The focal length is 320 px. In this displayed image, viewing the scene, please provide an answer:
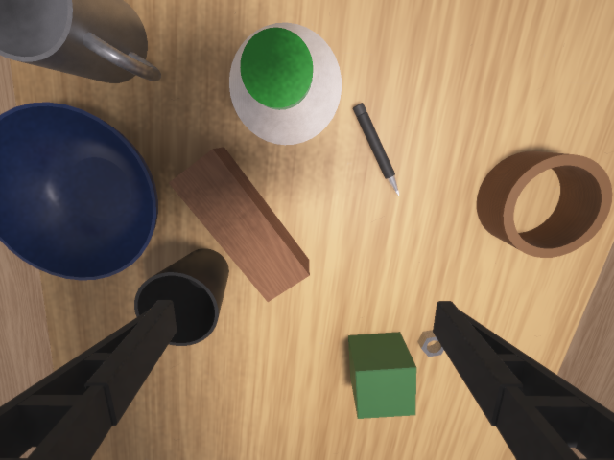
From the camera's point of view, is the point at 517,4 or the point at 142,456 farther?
the point at 142,456

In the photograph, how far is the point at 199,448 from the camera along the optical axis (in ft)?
1.416

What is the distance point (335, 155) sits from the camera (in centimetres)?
31.7

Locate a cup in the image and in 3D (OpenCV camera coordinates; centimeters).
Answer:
(189, 294), at (-12.5, 6.9, 34.0)

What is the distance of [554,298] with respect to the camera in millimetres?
364

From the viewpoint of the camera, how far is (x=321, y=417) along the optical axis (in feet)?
1.362

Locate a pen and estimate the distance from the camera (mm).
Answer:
(375, 145), 304 mm

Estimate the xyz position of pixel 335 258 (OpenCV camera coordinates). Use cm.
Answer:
(3.1, 3.1, 34.9)

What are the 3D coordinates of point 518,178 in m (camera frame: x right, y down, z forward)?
(0.183, -0.044, 0.277)

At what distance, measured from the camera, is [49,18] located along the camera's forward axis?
262mm

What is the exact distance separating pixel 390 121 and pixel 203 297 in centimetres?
26.3

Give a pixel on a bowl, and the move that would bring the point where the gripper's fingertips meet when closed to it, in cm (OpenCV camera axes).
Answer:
(73, 193), offset (-23.7, -6.5, 22.3)

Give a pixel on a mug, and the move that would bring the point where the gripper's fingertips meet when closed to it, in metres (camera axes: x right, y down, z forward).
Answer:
(78, 39), offset (-0.150, -0.153, 0.109)

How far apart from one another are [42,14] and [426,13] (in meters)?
0.318

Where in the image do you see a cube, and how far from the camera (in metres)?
[382,376], 0.321 metres

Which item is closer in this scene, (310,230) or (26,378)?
(310,230)

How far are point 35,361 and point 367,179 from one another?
58.34 inches

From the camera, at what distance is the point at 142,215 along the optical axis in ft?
1.063

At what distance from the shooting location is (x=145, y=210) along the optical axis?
12.65 inches

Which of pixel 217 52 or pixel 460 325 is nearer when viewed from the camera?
pixel 460 325

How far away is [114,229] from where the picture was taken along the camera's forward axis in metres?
0.333

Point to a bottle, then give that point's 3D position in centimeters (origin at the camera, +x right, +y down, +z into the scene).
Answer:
(285, 83), at (-0.9, -6.1, 13.3)

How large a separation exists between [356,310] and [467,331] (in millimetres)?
291
